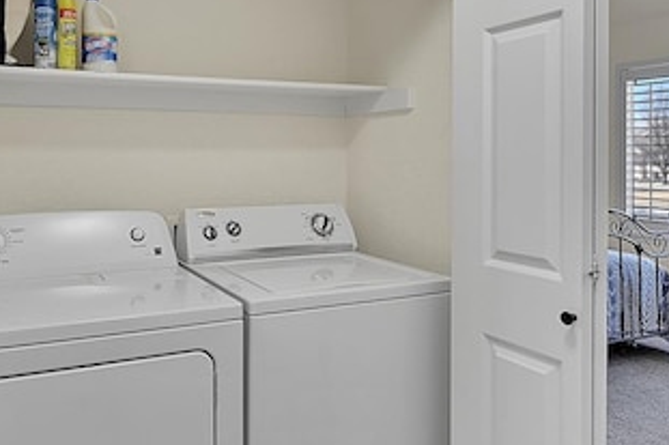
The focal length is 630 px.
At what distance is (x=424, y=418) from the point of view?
6.70ft

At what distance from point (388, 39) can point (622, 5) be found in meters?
3.70

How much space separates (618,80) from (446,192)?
4325 millimetres

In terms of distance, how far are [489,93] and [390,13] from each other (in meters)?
0.80

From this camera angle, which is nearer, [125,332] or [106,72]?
[125,332]

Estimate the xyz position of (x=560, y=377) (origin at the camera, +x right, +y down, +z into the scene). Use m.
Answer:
(0.53, 0.37, 1.69)

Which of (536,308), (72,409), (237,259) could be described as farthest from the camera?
(237,259)

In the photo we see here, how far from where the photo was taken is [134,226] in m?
2.07

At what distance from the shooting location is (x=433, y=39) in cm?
220

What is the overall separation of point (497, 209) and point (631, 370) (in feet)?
9.59

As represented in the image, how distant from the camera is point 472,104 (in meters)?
1.85

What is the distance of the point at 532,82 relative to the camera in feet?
5.54

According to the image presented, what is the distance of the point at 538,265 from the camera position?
1.72 m

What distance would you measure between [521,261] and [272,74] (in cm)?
128

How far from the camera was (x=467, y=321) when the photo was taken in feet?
6.31

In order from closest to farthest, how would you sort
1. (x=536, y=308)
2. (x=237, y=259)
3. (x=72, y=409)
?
1. (x=72, y=409)
2. (x=536, y=308)
3. (x=237, y=259)

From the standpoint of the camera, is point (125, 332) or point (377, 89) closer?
point (125, 332)

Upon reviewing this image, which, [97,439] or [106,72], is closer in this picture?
[97,439]

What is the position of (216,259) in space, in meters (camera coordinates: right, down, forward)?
(-0.43, 0.13, 2.24)

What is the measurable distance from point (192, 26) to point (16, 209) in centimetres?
94

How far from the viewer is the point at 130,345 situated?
1504 mm

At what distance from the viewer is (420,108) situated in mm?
2274

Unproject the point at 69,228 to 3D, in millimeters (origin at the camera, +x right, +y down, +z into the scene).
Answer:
(-861, 21, 1949)
